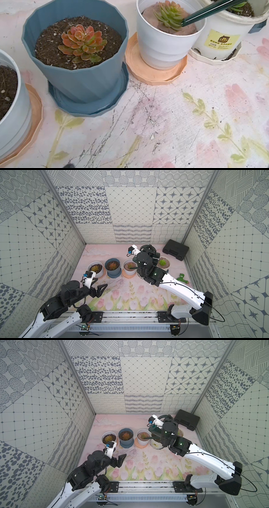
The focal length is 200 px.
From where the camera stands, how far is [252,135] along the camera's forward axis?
0.361m

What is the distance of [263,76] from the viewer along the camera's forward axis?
0.428 metres

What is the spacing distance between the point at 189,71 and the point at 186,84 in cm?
3.4

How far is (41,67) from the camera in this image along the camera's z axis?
26.7 centimetres

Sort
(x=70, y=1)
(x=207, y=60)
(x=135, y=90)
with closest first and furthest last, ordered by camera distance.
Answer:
1. (x=70, y=1)
2. (x=135, y=90)
3. (x=207, y=60)

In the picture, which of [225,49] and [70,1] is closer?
[70,1]

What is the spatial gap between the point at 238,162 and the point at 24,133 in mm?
337

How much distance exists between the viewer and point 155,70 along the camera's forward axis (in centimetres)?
40.9

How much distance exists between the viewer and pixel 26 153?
0.341m

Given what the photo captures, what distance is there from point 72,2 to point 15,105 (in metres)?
0.168

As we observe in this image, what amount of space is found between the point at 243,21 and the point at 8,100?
362 mm

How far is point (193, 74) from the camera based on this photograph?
420mm

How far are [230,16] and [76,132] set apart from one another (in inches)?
12.42

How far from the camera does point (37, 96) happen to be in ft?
1.240

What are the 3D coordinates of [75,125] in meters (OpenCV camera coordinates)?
(-0.092, 0.062, 0.362)

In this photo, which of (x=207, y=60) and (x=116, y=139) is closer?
(x=116, y=139)

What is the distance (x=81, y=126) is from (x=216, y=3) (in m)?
0.296

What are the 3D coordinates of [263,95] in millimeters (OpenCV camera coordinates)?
(290, 25, 404)

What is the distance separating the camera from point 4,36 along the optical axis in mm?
438

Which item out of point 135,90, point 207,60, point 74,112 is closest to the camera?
point 74,112

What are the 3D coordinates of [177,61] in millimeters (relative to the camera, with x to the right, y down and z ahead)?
(86, -42, 383)

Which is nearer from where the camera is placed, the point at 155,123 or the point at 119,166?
the point at 119,166

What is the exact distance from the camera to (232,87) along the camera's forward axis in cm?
40.9
